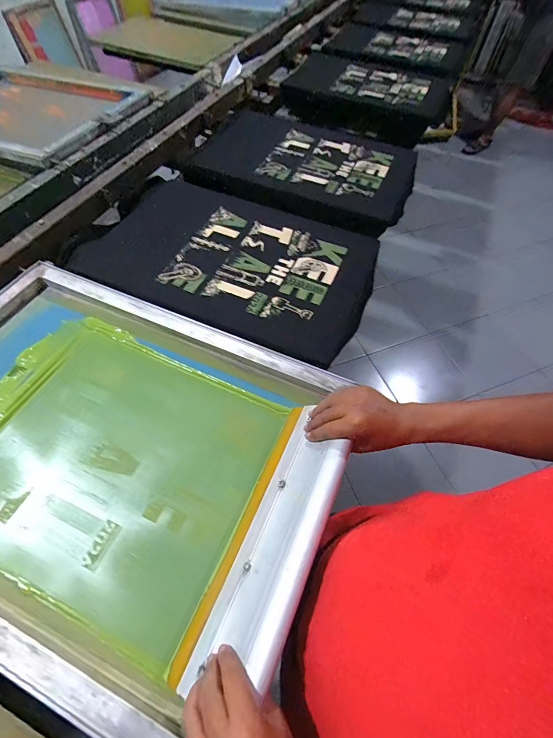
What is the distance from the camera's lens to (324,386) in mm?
571

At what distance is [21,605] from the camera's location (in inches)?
16.50

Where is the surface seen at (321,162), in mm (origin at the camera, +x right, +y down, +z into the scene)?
(136, -633, 1032)

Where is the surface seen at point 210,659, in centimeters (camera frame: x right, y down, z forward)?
(-6.6, 28.8, 33.5)

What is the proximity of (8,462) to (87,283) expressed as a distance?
35.0 cm

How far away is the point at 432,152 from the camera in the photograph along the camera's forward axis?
2.346 m

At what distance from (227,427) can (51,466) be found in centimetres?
26.7

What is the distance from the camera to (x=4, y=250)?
69.5 cm

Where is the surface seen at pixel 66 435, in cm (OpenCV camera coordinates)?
(-33.2, 10.5, 53.3)

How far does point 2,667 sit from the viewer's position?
37.1 cm

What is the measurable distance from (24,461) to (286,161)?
99.3 centimetres

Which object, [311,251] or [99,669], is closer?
[99,669]

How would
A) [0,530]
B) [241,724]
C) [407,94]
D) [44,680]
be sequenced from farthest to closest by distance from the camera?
[407,94] → [0,530] → [44,680] → [241,724]

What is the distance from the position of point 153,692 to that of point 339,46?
8.303 ft

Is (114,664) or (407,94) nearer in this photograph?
(114,664)

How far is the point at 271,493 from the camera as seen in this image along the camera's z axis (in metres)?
0.434

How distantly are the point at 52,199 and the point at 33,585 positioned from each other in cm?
83.3

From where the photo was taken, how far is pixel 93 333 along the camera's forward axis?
0.639 meters

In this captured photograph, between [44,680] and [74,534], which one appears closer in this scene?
[44,680]

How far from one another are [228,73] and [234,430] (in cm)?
151.2

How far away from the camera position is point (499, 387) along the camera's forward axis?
1758mm

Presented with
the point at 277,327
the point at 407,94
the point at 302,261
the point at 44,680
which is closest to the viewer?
the point at 44,680

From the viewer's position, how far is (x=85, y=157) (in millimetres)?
907
